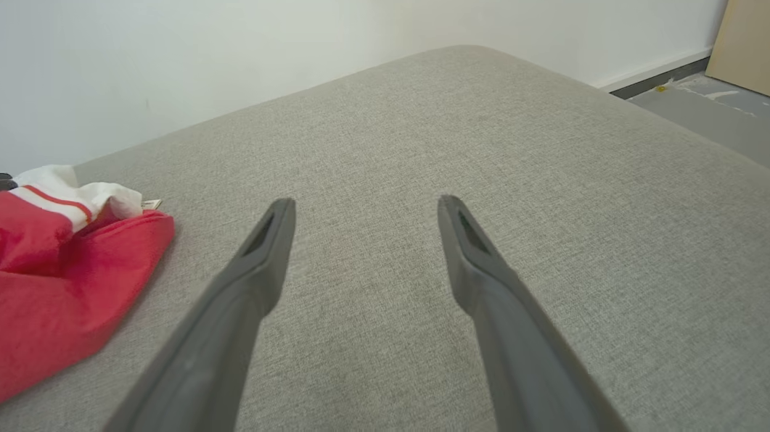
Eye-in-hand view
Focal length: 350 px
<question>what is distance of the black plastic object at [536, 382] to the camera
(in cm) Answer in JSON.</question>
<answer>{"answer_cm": 5.8}</answer>
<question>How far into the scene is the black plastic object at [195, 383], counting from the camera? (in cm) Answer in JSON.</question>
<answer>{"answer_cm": 5.8}</answer>
